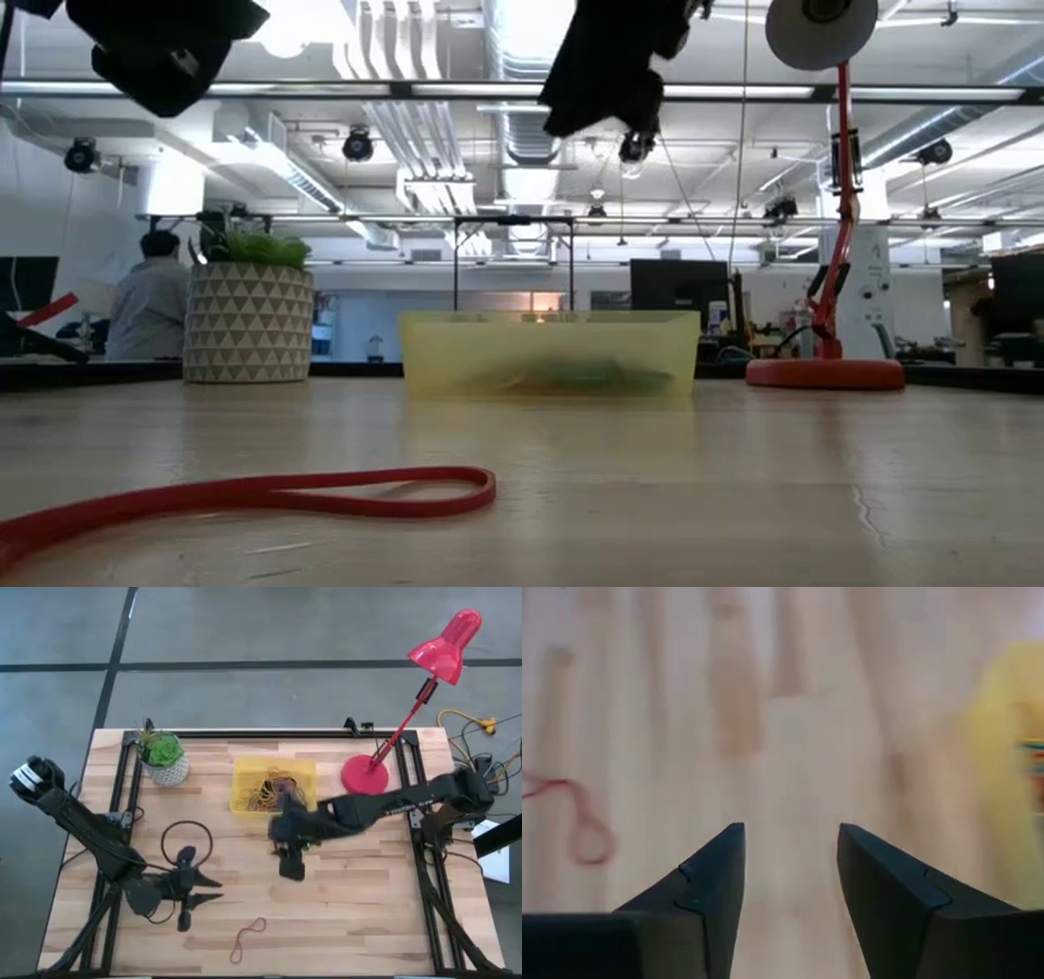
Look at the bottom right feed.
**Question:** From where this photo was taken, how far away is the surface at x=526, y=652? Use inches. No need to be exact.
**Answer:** 13

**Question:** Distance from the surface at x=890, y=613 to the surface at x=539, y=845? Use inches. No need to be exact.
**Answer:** 14

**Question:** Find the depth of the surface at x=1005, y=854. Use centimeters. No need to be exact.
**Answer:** 25

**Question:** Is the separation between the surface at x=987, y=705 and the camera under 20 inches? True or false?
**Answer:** true

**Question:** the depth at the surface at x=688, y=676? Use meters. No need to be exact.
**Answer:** 0.32

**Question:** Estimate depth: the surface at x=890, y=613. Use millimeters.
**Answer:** 325

